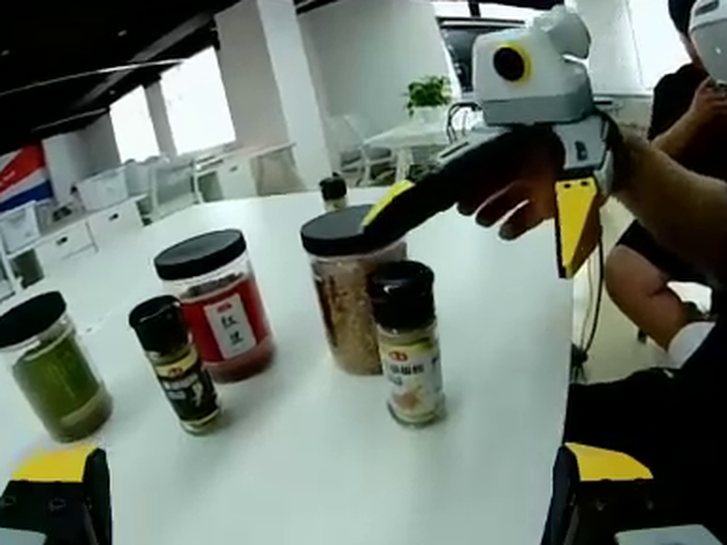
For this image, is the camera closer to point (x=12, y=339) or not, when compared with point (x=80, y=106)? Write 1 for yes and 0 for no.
1
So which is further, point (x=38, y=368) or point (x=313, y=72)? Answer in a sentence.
It would be point (x=313, y=72).
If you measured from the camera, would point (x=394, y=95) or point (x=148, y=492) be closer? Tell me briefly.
Point (x=148, y=492), by the look of it.
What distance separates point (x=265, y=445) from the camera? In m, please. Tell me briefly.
Depth: 0.26 m.
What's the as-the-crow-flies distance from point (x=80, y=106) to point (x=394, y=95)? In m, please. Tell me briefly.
Somewhere around 5.37 m.
